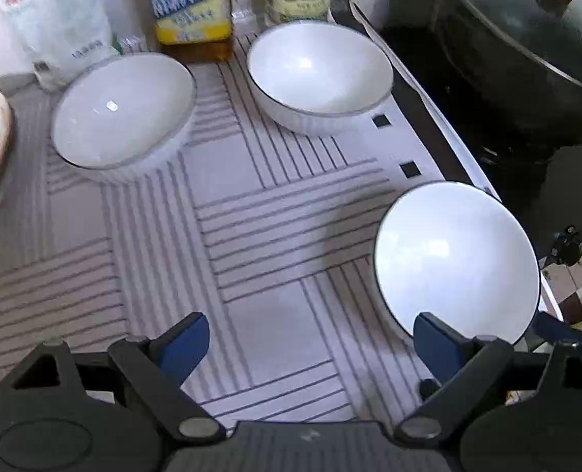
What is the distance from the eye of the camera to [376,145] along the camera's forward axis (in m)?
0.320

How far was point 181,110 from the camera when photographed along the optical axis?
286mm

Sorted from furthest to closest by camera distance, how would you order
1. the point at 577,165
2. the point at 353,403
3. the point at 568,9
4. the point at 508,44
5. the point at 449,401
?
the point at 577,165 > the point at 568,9 > the point at 508,44 > the point at 353,403 > the point at 449,401

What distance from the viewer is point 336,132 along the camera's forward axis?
29.1 cm

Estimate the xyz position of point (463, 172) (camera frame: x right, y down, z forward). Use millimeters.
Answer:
(156, -57, 316)

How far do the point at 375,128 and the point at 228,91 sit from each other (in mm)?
141

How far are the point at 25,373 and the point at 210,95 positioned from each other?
0.314m

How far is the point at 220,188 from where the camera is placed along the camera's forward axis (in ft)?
0.962

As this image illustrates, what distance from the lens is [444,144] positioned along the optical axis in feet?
1.074

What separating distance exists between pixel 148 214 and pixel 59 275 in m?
0.088

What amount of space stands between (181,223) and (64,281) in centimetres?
10.6

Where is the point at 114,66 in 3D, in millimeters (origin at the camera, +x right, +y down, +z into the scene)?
(-150, -143, 275)

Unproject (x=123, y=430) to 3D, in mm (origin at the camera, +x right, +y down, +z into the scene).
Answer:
(-31, 35, 58)

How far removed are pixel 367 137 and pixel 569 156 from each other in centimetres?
35.0

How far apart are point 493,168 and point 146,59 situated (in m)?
0.385

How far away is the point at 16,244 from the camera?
0.870 feet

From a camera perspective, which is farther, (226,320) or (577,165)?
(577,165)

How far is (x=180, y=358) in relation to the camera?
10.9cm

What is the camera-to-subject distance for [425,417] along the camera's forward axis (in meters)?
0.062

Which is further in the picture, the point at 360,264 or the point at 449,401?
the point at 360,264

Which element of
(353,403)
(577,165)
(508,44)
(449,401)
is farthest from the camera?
(577,165)

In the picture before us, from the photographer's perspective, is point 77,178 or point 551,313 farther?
point 77,178

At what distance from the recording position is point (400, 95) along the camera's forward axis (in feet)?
1.145
